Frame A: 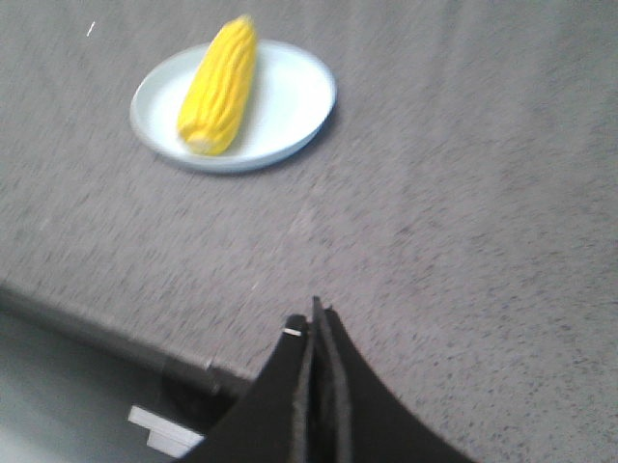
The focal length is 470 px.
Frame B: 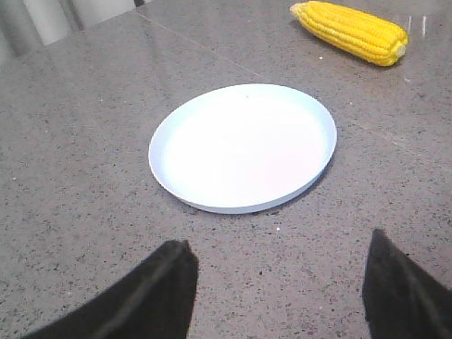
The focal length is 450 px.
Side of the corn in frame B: right.
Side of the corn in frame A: left.
